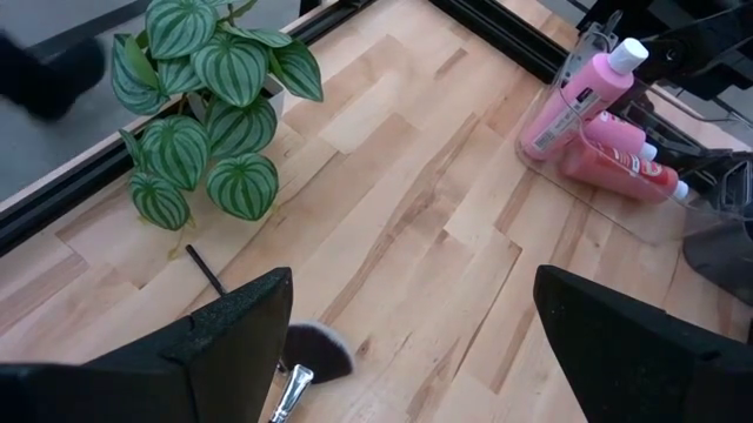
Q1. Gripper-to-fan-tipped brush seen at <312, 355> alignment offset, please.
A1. Left 67 millimeters and down 163 millimeters

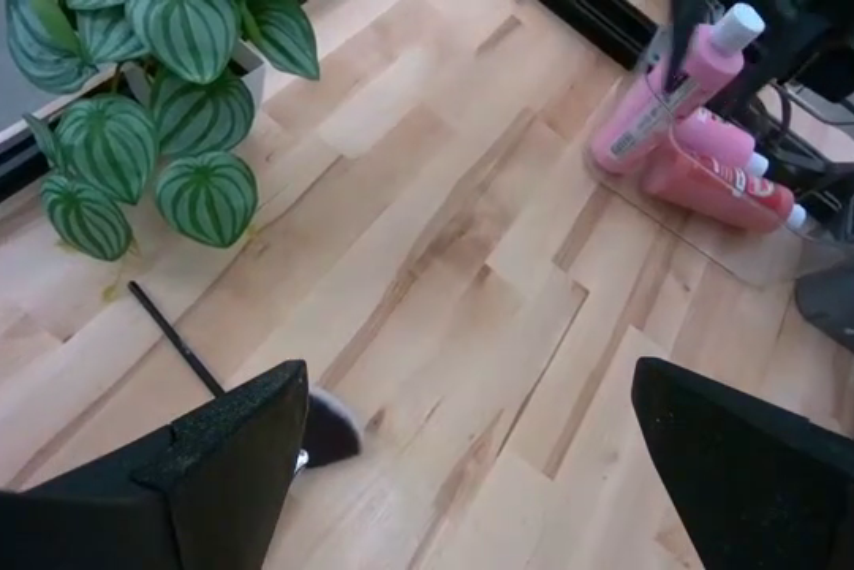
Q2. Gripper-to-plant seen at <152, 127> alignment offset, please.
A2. Left 164 millimeters and up 44 millimeters

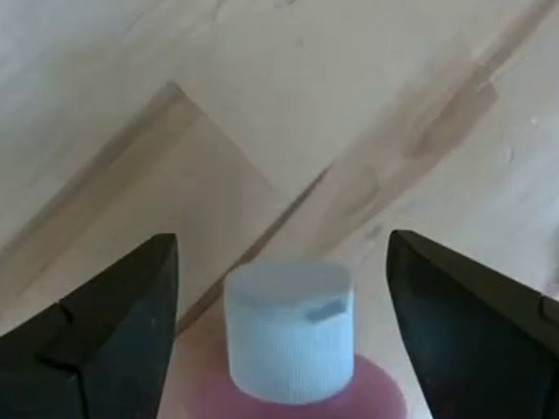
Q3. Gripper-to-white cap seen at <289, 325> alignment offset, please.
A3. Left 2 millimeters and down 8 millimeters

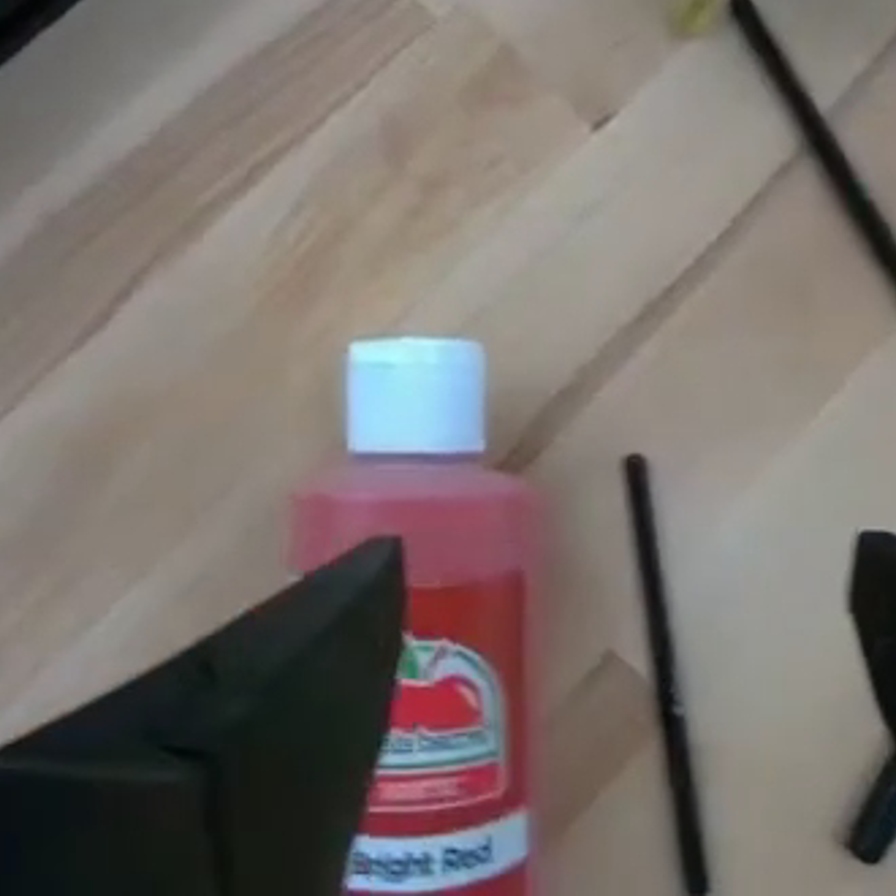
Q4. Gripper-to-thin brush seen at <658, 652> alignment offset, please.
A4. Right 15 millimeters and down 68 millimeters

